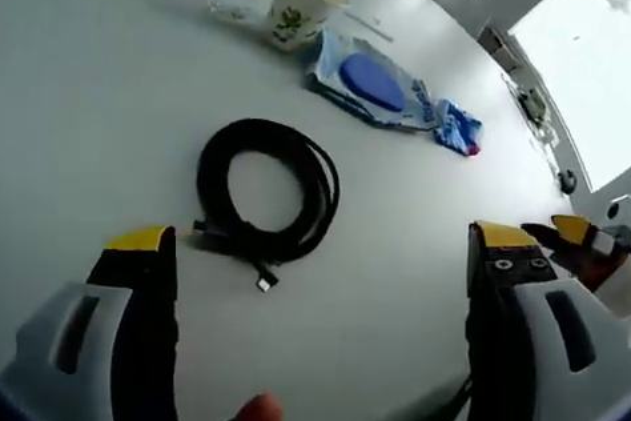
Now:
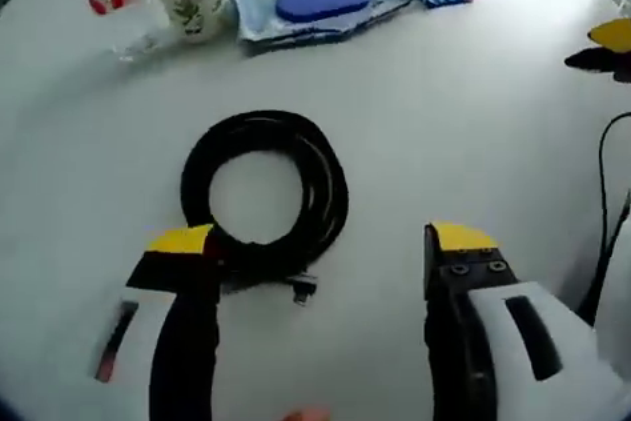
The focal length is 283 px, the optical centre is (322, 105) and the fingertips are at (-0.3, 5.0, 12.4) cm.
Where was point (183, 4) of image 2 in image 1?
[292, 13]
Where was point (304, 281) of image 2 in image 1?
[271, 273]
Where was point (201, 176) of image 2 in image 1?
[228, 148]
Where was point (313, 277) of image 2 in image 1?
[278, 274]
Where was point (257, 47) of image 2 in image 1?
[316, 86]
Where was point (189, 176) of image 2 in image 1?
[217, 143]
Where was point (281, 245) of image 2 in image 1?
[266, 236]
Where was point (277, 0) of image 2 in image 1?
[344, 61]
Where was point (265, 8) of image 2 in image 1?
[334, 61]
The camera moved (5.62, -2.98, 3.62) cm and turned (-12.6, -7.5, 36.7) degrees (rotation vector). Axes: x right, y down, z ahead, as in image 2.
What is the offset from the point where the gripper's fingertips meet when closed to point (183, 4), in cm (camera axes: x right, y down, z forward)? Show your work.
Match in image 1: (292, 13)
Lens distortion: too large to triangulate
Depth by eye ≈ 20.7 cm
Right of the camera ≈ -11.8 cm
Down from the camera ≈ -8.5 cm
From the fingertips = (right, down, depth) - fingertips = (-11.8, -8.5, 20.7) - (-0.3, 5.0, 12.4) = (-11.5, -13.5, 8.3) cm
Between the fingers? no
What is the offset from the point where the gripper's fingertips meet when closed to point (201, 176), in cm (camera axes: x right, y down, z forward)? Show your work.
Match in image 1: (228, 148)
Lens distortion: too large to triangulate
Depth by eye ≈ 16.9 cm
Right of the camera ≈ -7.9 cm
Down from the camera ≈ 4.7 cm
From the fingertips = (right, down, depth) - fingertips = (-7.9, 4.7, 16.9) - (-0.3, 5.0, 12.4) = (-7.6, -0.3, 4.5) cm
Between the fingers? no
